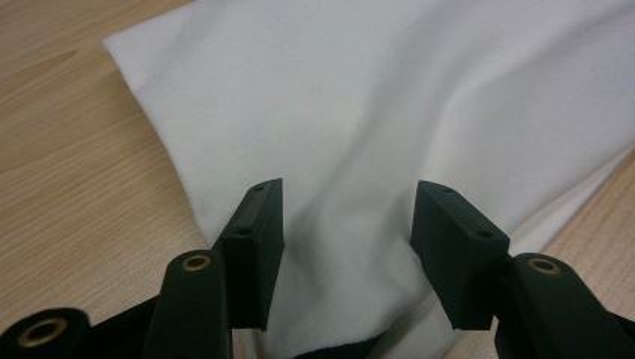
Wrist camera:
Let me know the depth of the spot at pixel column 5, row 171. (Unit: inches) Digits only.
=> 5.3
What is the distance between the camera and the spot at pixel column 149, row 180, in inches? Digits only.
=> 5.1
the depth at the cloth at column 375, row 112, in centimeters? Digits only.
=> 12.0
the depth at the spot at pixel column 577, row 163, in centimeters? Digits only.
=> 11.7
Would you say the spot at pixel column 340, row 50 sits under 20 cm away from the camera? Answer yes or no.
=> Yes.
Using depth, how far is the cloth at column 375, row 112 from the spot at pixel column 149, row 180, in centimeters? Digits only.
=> 9.2
